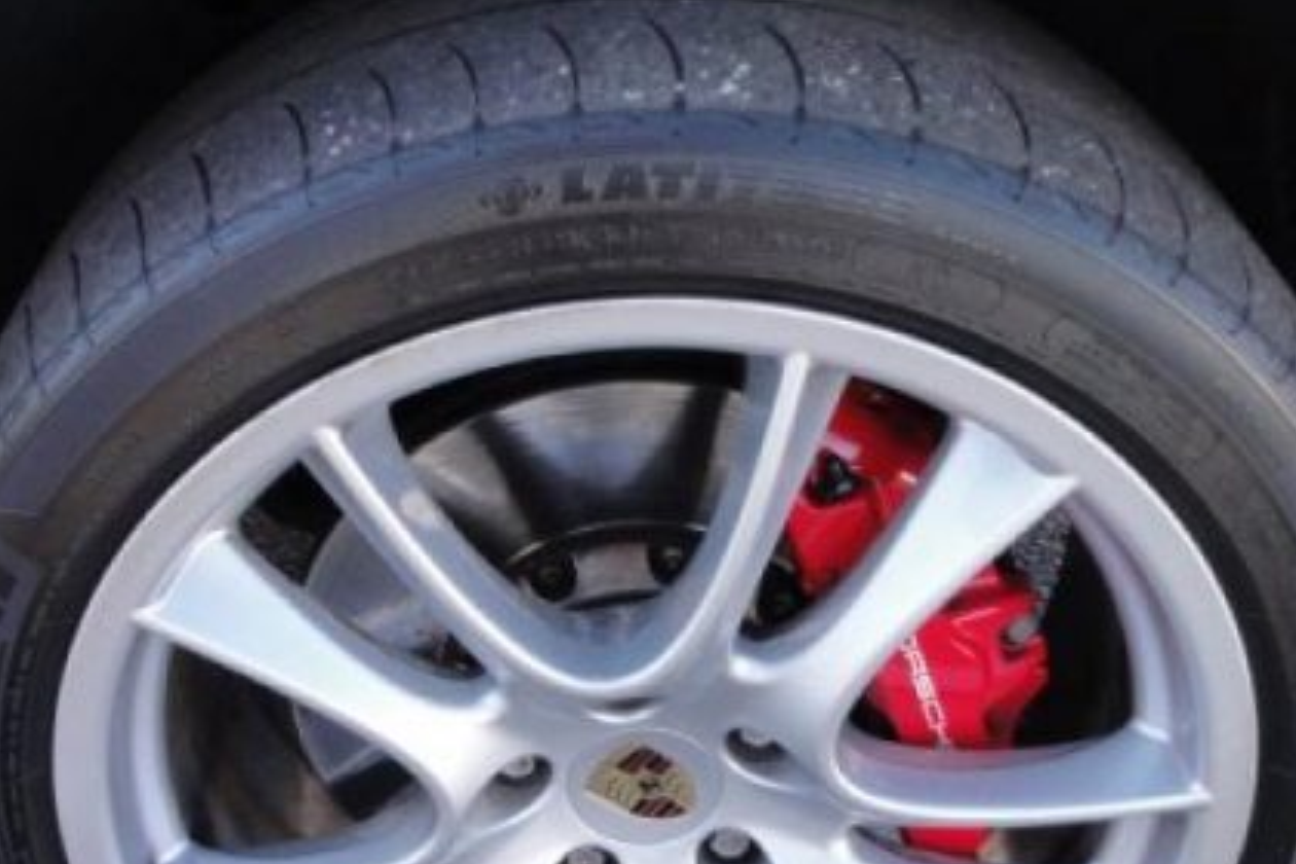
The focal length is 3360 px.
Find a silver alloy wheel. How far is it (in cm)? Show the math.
Pixel: (655, 788)
Opposite edges: (63, 806), (1248, 769)
Apparent size = √((1248 - 63)² + (806 - 769)²) = 1186 px
Real size ≈ 59.9 cm
Distance from the camera = focal length · real size / apparent size = 3360 · 59.9 / 1186 = 169.7 cm
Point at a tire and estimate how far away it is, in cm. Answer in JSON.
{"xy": [621, 313], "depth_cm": 153.1}
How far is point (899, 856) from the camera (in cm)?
174.9
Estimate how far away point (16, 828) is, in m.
1.666
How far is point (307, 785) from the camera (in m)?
1.890
